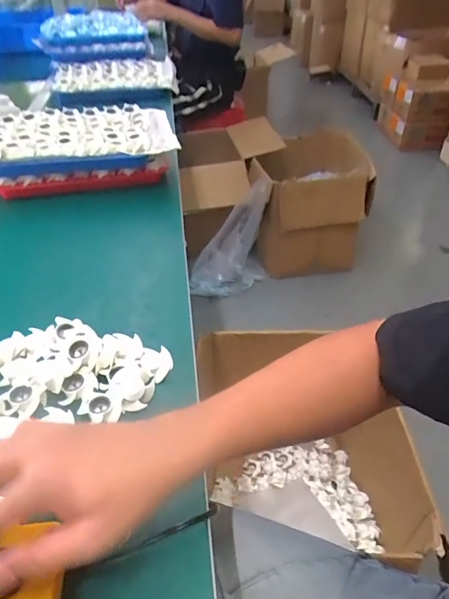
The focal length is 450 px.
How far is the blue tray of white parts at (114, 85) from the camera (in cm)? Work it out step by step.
Edge pixels: (51, 86), (175, 76)
Real span ≈ 38.0 cm
Span in the image = sqrt((175 - 51)^2 + (86 - 76)^2) = 124 px
Distance from the camera = focal length * real span / span in the image = 450 * 38.0 / 124 = 137.9 cm
